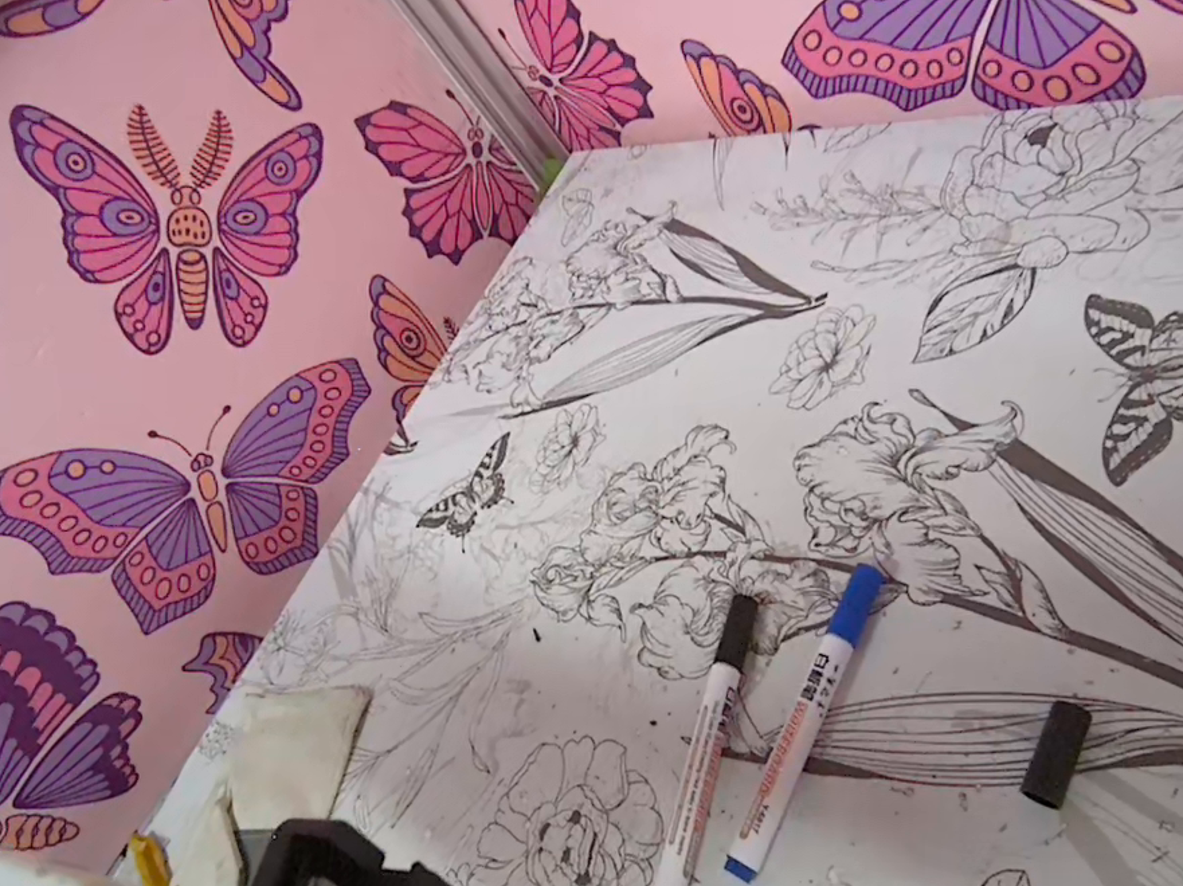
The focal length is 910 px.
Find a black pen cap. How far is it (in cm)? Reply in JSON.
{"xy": [1066, 725], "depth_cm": 32.3}
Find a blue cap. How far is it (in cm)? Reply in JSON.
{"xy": [852, 612], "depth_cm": 39.6}
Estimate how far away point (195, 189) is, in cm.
67.7
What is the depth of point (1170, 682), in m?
0.32
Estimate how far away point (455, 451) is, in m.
0.67
